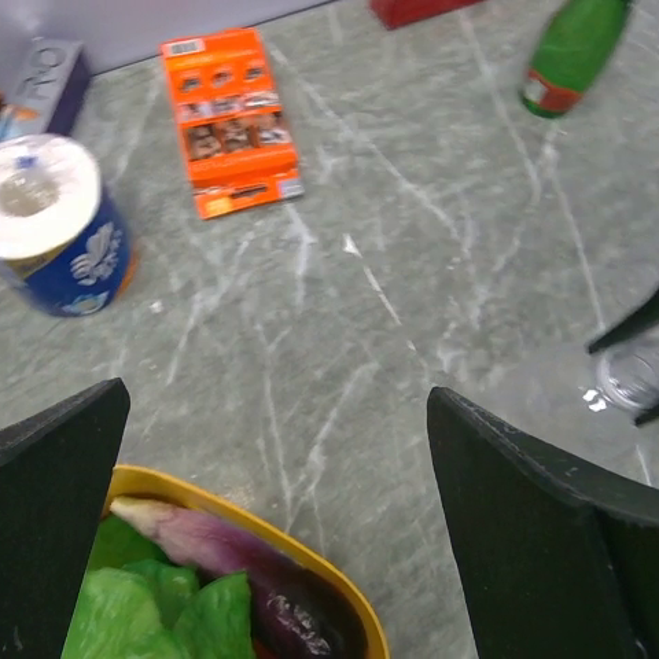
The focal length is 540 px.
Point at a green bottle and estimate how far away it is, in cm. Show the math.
Location: (580, 40)
Endpoints: (543, 34), (603, 67)
Span in the image = √((603 - 543)² + (67 - 34)²) = 68 px
Real span ≈ 6.3 cm
Distance from the camera = focal length · real span / span in the image = 540 · 6.3 / 68 = 50.0 cm
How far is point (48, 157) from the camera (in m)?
0.370
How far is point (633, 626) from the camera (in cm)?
6.5
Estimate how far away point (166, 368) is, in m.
0.434
